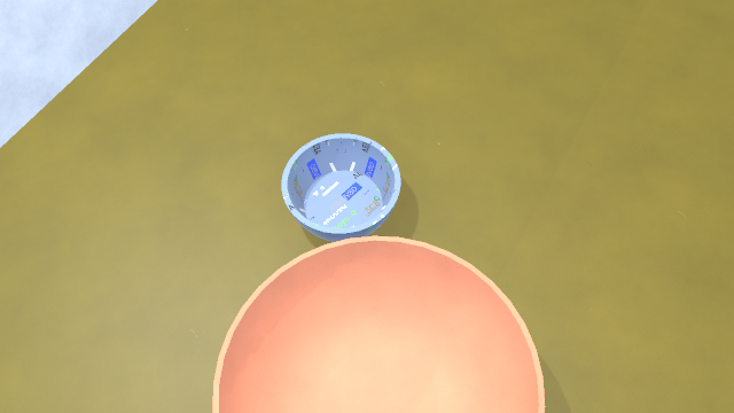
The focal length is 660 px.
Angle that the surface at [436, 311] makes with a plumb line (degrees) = 47
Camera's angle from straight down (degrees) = 31
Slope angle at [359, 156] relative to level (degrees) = 72
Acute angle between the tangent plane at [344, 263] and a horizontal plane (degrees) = 63
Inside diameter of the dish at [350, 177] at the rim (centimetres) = 7
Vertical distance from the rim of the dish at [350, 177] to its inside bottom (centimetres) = 3
